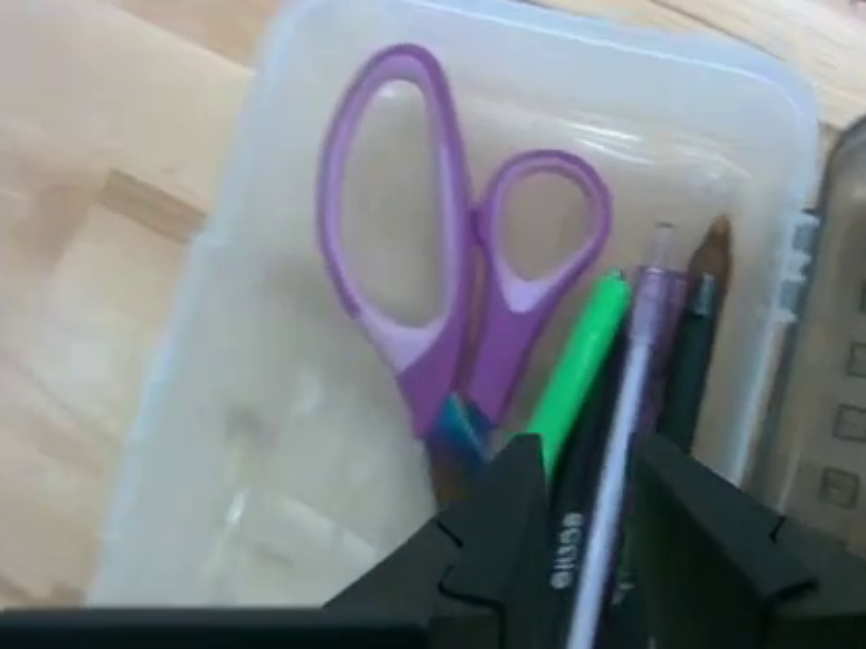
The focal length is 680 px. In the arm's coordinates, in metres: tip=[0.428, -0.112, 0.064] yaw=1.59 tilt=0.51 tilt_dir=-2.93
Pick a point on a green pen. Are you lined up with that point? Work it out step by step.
Green pen: at (579, 379)
Spot straight below the gripper: (598, 463)
Gap right in the picture: about -0.005 m
Gap up in the picture: about 0.021 m
Picture right, in the arm's axes = (cos(yaw), sin(yaw)) = (cos(1.59), sin(1.59)) = (-0.019, 1.000)
Picture up, in the arm's axes = (-sin(yaw), cos(yaw)) = (-1.000, -0.019)
Move = gap right * picture right + gap up * picture up = -0.005 * (-0.019, 1.000) + 0.021 * (-1.000, -0.019) = (-0.021, -0.005) m
Goal = tip + move = (0.428, -0.112) + (-0.021, -0.005) = (0.407, -0.117) m
Length of the move = sqrt((-0.021)^2 + (-0.005)^2) = 0.022 m
Lined up (within 0.02 m)? 0.022 >= 0.02, so no
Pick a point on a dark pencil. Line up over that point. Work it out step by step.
Dark pencil: at (698, 327)
Spot straight below the gripper: (598, 463)
Gap right in the picture: about 0.027 m
Gap up in the picture: about 0.035 m
Picture right, in the arm's axes = (cos(yaw), sin(yaw)) = (cos(1.59), sin(1.59)) = (-0.019, 1.000)
Picture up, in the arm's axes = (-sin(yaw), cos(yaw)) = (-1.000, -0.019)
Move = gap right * picture right + gap up * picture up = 0.027 * (-0.019, 1.000) + 0.035 * (-1.000, -0.019) = (-0.036, 0.026) m
Goal = tip + move = (0.428, -0.112) + (-0.036, 0.026) = (0.392, -0.086) m
Length of the move = sqrt((-0.036)^2 + 0.026^2) = 0.044 m
Lined up already (within 0.02 m)? 0.044 >= 0.02, so no
